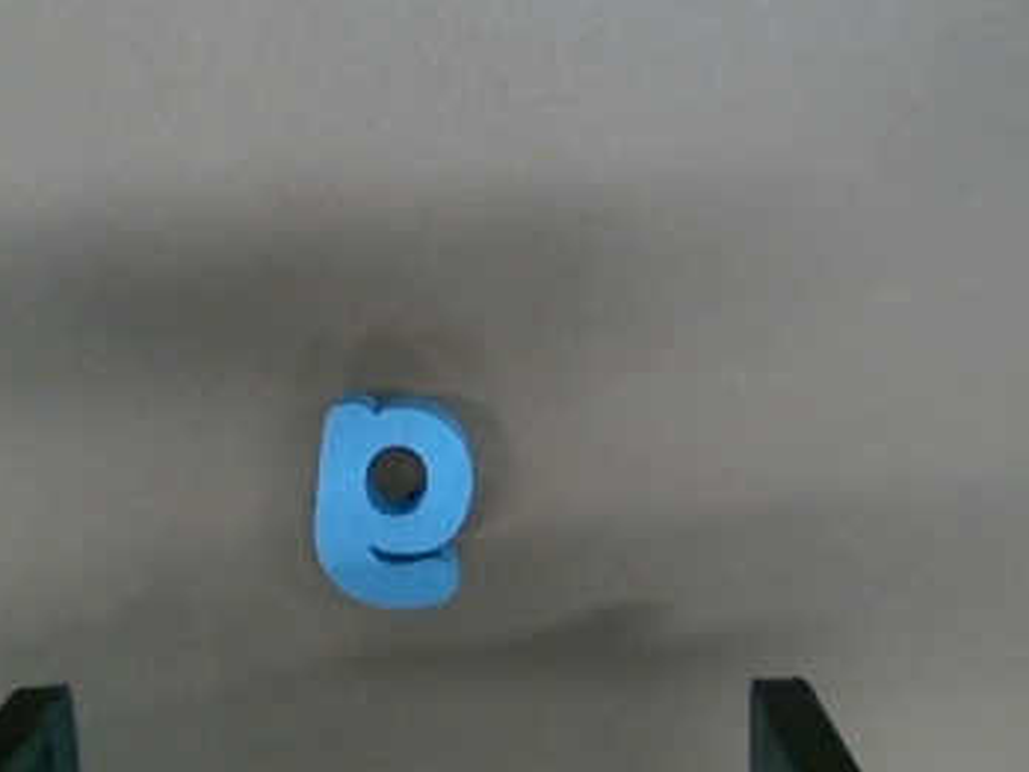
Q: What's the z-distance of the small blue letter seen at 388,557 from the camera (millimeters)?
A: about 181 mm
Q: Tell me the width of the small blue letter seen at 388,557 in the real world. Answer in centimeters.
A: about 2.4 cm
